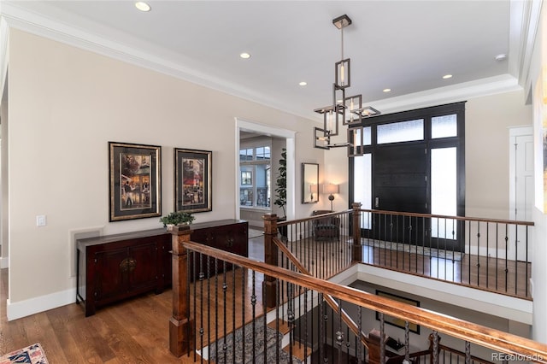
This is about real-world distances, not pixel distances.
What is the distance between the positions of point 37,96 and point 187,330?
10.1ft

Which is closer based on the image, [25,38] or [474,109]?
[25,38]

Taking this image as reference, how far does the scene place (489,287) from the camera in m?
3.78

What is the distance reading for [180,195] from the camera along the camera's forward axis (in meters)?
4.26

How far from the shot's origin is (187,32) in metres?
3.37

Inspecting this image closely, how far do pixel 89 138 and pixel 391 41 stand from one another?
4.20 meters

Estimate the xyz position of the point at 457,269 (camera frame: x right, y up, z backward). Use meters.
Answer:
(3.15, -1.50, -4.50)

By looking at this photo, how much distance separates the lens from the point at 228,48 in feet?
12.3

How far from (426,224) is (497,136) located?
7.08 feet

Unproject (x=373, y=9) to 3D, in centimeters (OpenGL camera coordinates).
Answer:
(111, 193, -294)

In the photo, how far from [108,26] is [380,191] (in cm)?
607

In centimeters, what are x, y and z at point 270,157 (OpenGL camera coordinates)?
(-9, 76, -824)

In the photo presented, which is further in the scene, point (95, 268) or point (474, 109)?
point (474, 109)

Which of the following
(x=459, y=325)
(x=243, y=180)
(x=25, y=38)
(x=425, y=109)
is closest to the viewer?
(x=459, y=325)

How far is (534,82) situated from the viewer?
315cm

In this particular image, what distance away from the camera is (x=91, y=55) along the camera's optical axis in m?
3.38

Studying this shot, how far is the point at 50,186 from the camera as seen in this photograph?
3.10m

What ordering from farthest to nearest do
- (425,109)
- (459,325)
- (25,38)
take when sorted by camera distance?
(425,109) > (25,38) > (459,325)

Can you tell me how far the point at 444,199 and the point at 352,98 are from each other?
12.8 feet

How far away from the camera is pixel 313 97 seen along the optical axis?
19.5ft

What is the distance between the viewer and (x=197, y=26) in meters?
3.25

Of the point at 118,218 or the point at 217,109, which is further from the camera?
the point at 217,109

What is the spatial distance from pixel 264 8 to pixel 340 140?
497 centimetres
